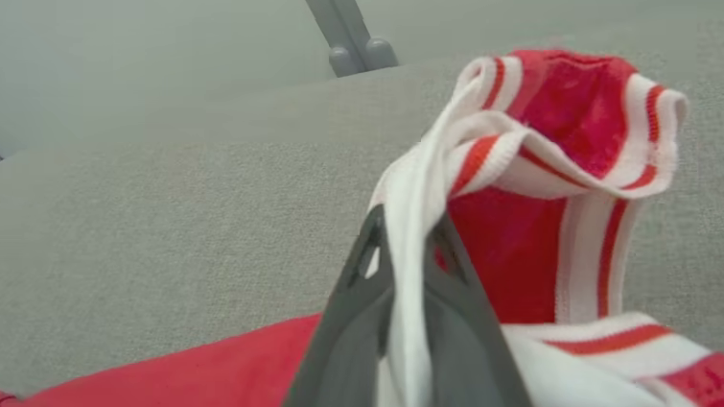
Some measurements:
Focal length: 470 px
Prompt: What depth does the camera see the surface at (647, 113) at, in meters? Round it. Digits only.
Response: 0.12

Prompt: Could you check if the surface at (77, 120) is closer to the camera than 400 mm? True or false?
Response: False

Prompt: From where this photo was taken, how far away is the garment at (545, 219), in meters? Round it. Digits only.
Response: 0.12

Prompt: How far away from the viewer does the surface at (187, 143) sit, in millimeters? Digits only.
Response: 447

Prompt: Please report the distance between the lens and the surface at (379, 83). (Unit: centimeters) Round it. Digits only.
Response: 40

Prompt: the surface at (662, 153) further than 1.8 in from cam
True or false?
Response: True

